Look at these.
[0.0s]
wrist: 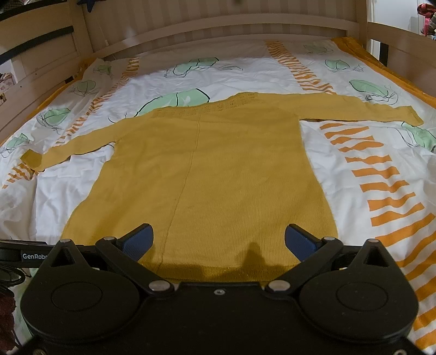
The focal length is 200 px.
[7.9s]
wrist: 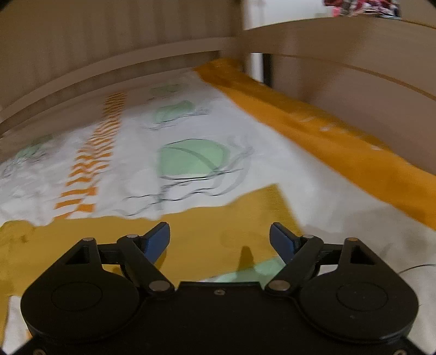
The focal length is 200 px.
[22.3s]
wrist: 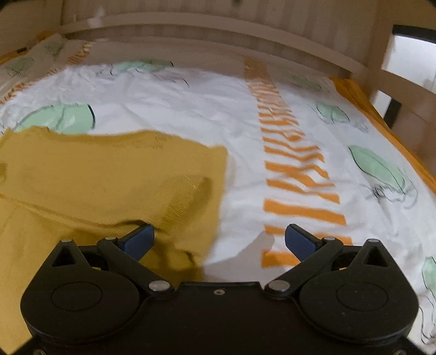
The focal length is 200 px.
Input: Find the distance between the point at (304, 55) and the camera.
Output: The point at (304, 55) sits about 76.4 centimeters away.
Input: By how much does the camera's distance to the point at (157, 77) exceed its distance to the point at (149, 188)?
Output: Looks like 27.8 centimeters.
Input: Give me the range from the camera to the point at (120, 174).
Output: The depth is 18.1 centimeters.
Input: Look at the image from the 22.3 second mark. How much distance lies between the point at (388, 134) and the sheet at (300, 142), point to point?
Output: That's roughly 39.6 centimeters.
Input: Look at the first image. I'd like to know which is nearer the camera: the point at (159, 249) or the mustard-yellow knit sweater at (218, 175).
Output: The point at (159, 249), it seems.
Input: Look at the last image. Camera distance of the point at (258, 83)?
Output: That's 54.1 centimeters.
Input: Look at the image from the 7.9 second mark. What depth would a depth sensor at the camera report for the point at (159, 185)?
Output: Close to 26.9 centimeters.
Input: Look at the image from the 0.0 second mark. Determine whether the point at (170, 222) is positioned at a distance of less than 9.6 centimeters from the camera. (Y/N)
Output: N
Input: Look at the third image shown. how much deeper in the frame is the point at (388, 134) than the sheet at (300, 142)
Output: Roughly 13.1 centimeters.
